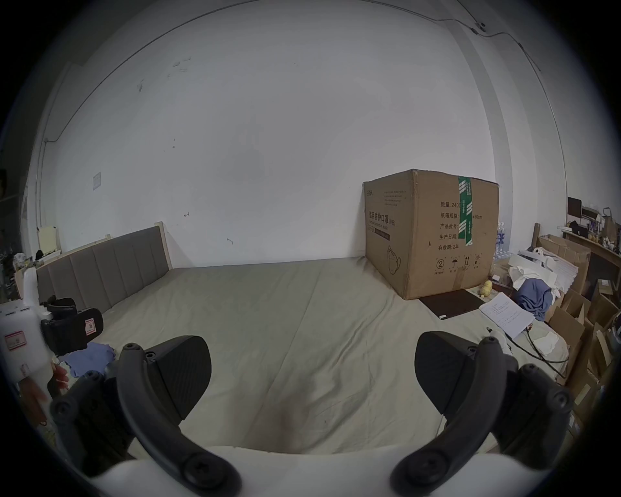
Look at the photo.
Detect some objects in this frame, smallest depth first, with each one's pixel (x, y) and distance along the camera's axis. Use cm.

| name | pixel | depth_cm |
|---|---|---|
| black flat board | [448, 305] | 55.6 |
| large cardboard box | [428, 233] | 58.0 |

